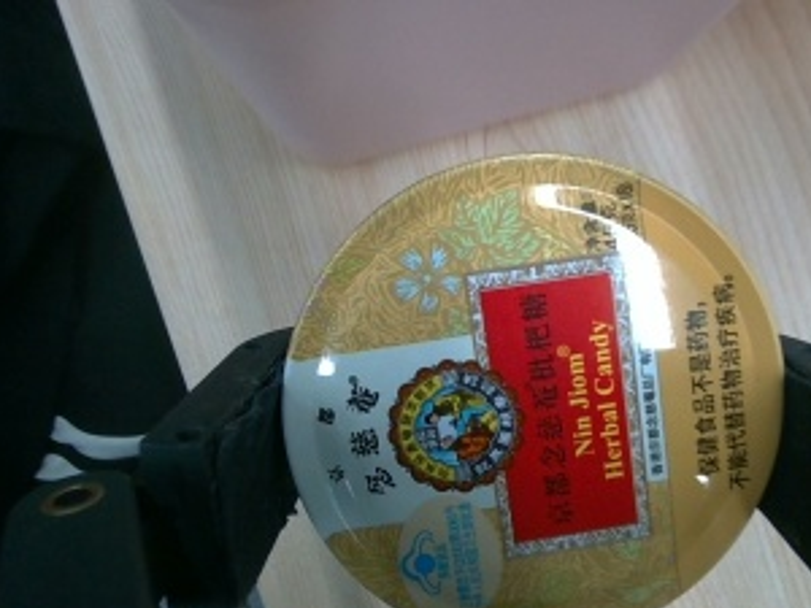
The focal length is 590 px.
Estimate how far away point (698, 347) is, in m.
0.078
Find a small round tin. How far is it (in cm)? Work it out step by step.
Position in the image: (531, 385)
Edge pixels: (285, 398), (779, 398)
Size in the image = 779 − 285 = 494 px
Real size ≈ 6.7 cm
Distance = focal length × real size ÷ size in the image = 590 × 6.7 ÷ 494 = 8.0 cm
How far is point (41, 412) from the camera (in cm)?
28.2
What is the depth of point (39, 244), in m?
0.257
